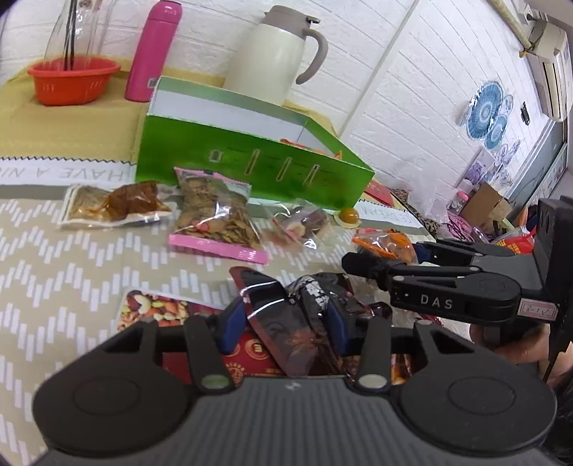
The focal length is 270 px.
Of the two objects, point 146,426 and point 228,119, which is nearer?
point 146,426

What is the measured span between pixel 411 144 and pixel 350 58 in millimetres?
442

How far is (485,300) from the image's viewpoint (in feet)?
0.38

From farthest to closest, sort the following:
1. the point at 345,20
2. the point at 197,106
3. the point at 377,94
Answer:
the point at 377,94 > the point at 345,20 > the point at 197,106

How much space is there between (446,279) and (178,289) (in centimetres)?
17.3

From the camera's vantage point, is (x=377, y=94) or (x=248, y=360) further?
(x=377, y=94)

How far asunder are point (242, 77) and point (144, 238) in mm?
394

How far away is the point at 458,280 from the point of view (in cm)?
14.1

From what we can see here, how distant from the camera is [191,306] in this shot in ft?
0.53

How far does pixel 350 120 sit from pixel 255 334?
0.71m

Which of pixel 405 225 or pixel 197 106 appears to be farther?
pixel 405 225

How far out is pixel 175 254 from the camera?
0.610 ft

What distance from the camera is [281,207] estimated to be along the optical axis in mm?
305

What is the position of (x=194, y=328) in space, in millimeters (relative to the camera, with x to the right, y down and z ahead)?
(-33, 34, 87)

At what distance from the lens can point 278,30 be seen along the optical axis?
15.48 inches

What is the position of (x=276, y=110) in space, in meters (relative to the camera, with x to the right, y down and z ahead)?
(-0.018, -0.215, 0.439)

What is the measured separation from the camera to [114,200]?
173 mm

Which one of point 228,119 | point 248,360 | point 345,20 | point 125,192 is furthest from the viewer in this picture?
point 345,20

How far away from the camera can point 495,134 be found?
1031 millimetres

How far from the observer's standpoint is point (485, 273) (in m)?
0.15

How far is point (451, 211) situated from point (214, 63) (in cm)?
135.5

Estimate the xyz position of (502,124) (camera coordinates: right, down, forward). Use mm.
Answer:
(1145, -591, 995)

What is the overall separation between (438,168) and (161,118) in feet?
3.84
